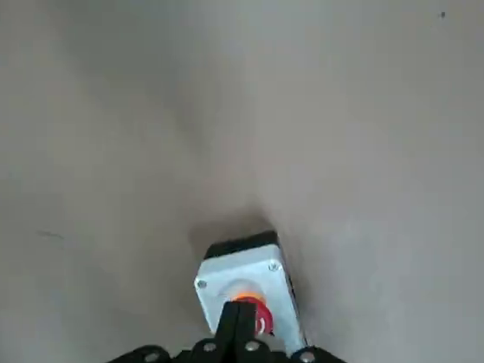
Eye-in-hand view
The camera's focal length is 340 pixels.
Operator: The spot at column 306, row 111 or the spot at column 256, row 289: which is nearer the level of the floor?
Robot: The spot at column 306, row 111.
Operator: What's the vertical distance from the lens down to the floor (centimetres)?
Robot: Roughly 30.0 centimeters.
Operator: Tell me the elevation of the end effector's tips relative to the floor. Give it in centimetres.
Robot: Roughly 16.5 centimeters.
